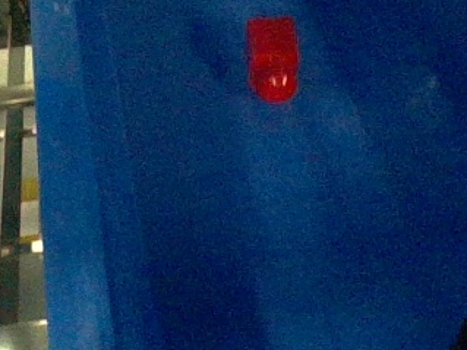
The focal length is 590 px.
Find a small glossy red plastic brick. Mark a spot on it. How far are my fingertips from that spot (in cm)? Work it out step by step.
Where the fingertips would meet: pixel (203, 328), depth ≈ 10.1 cm
Small glossy red plastic brick: pixel (273, 59), depth ≈ 39.1 cm
Forward = object depth − fingertip depth = 39.1 − 10.1 = 29.0 cm
Right of the fingertips ≈ 7.2 cm
Down from the fingertips ≈ -11.4 cm
Total distance = √(forward² + right² + down²) = √(29.0² + 7.2² + (-11.4)²) = 32.0 cm
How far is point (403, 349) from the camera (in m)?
0.310
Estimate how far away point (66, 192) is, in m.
0.179
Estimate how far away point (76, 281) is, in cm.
16.2
